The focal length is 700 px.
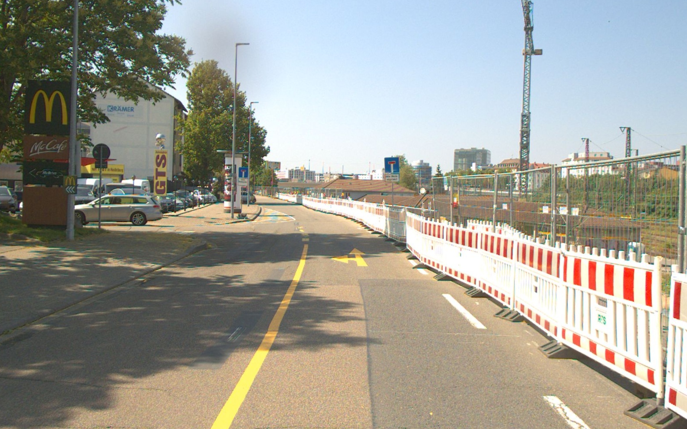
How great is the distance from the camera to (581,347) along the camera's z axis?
267 inches

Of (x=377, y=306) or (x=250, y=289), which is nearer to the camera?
(x=377, y=306)

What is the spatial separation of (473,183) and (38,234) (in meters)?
12.2

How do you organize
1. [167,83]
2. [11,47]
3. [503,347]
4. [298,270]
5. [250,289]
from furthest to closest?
[167,83], [11,47], [298,270], [250,289], [503,347]

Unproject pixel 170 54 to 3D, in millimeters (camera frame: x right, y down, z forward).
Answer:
(-6118, -5423, 24772)

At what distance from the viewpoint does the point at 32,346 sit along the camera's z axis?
24.3 ft

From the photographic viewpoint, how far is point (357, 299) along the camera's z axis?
10806 millimetres

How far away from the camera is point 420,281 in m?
13.3

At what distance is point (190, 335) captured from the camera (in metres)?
7.86

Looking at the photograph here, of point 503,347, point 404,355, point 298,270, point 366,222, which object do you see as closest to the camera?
point 404,355

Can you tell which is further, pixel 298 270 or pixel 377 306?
pixel 298 270

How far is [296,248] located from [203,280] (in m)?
7.41

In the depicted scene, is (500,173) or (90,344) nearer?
(90,344)

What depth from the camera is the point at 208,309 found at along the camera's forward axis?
32.5 feet

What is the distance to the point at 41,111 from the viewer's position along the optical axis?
69.5 feet

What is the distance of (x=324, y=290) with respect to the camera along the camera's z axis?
11815mm

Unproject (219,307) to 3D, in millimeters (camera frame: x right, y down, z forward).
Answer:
(-1764, 1263, 10021)

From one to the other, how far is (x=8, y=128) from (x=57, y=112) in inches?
82.0

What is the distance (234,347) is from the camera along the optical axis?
7.30 metres

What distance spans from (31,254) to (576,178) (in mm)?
12657

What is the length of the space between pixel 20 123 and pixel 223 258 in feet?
28.1

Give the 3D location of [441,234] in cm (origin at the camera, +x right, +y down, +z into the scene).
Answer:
(202, 40, 1448)

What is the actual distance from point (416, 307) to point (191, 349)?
3856 mm
